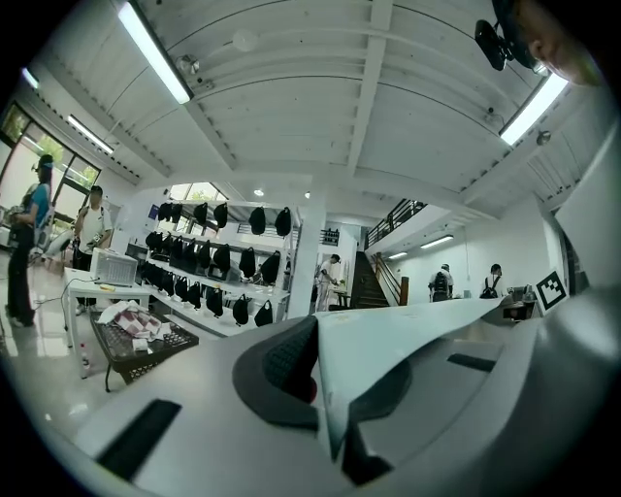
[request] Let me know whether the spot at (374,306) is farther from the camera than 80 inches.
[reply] Yes
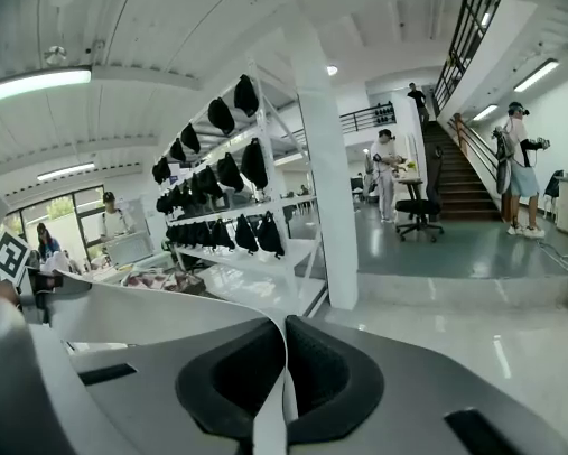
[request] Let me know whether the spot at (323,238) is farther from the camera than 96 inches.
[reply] No
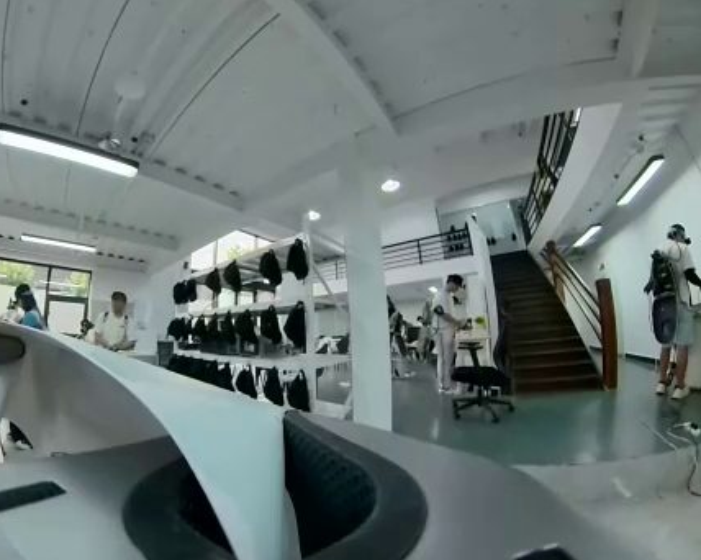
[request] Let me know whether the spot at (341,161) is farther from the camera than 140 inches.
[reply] No
